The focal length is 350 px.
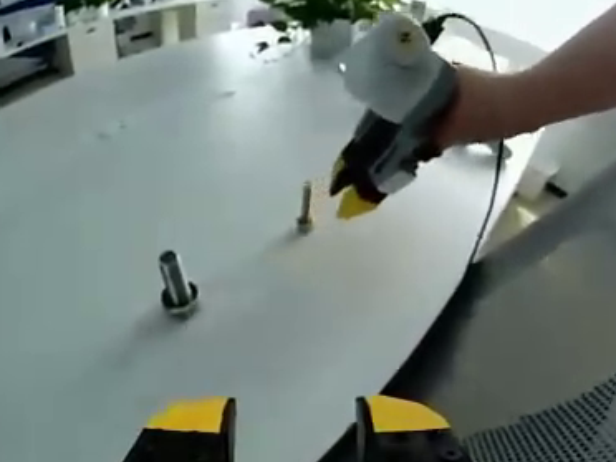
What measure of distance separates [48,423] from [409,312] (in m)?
0.35

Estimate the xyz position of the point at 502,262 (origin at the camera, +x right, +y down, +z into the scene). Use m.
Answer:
(0.223, 0.034, 0.357)

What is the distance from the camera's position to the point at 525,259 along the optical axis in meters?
0.33

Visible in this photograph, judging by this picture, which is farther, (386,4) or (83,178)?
(386,4)

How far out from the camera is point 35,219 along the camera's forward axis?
37.9 cm

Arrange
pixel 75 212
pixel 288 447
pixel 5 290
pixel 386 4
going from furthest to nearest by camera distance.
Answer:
pixel 386 4, pixel 75 212, pixel 5 290, pixel 288 447

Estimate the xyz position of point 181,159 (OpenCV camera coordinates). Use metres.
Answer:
(-0.189, -0.108, 0.496)

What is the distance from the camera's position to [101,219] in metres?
0.39

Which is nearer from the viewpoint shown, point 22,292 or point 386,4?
point 22,292

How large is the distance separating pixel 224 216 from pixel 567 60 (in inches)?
15.30

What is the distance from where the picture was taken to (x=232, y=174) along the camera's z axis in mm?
473

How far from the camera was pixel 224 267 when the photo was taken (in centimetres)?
35.1

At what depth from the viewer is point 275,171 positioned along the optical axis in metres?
0.49

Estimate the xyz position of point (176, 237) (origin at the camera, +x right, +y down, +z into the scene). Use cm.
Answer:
(-14.8, 0.7, 37.6)

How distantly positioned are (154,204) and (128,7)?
3.68 metres

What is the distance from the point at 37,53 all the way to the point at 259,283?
5.09 metres

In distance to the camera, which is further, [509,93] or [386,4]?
[386,4]

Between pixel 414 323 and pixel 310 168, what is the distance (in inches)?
10.72

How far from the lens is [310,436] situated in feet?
0.77

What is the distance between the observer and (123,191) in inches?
17.11

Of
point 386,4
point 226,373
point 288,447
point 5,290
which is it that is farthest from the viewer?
point 386,4

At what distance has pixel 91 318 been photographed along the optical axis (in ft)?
0.94

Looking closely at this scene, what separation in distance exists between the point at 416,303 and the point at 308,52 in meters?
0.95
